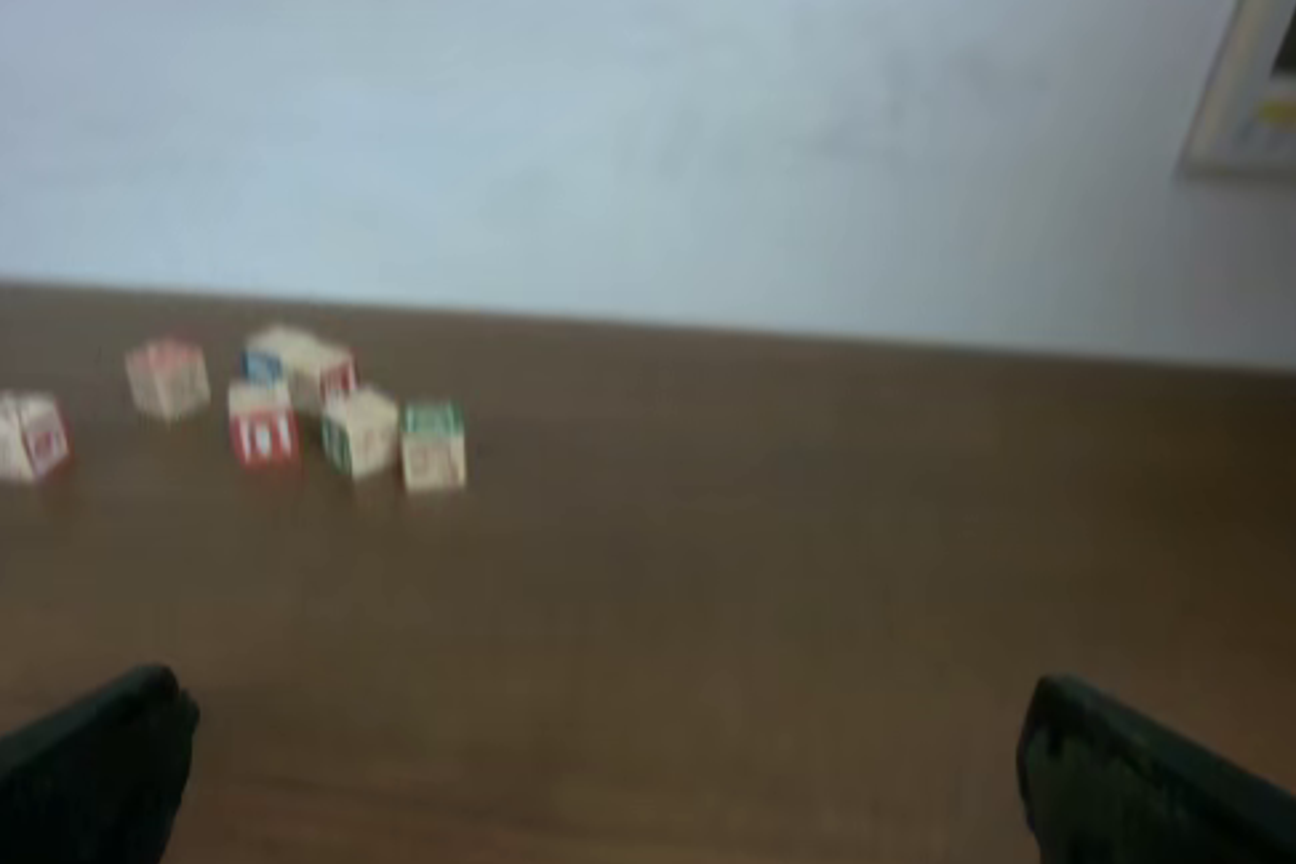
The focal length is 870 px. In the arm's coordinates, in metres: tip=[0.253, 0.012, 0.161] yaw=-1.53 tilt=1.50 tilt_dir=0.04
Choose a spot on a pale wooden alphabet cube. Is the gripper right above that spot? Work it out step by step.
Pale wooden alphabet cube: at (12, 428)
Spot straight below the gripper: below the image
Error right in the image ≈ -0.279 m
Error up in the image ≈ 0.286 m
Image right, in the arm's axes = (cos(yaw), sin(yaw)) = (cos(-1.53), sin(-1.53)) = (0.041, -0.999)
Image up, in the arm's axes = (-sin(yaw), cos(yaw)) = (0.999, 0.041)
Move = error right * image right + error up * image up = -0.279 * (0.041, -0.999) + 0.286 * (0.999, 0.041) = (0.274, 0.290) m
Goal = tip + move = (0.253, 0.012) + (0.274, 0.290) = (0.527, 0.302) m
Distance to move = sqrt(0.274^2 + 0.290^2) = 0.399 m
Lined up (within 0.02 m)? 0.399 >= 0.02, so no
